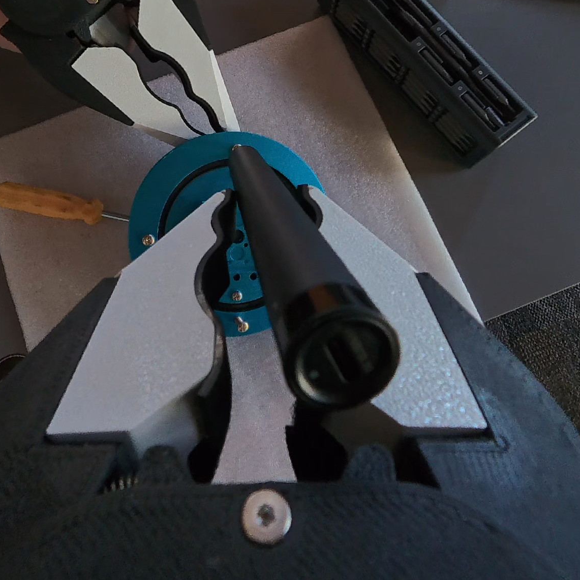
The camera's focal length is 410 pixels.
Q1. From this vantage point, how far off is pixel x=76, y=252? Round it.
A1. ~27cm.

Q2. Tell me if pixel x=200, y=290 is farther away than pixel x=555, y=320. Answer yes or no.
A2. No.

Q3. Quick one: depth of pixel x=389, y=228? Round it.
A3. ~28cm.

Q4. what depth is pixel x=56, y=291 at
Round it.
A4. ~27cm.

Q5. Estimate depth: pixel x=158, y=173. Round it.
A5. ~21cm.

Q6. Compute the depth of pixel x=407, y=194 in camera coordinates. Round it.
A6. ~28cm.

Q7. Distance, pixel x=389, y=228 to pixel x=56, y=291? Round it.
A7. ~23cm.

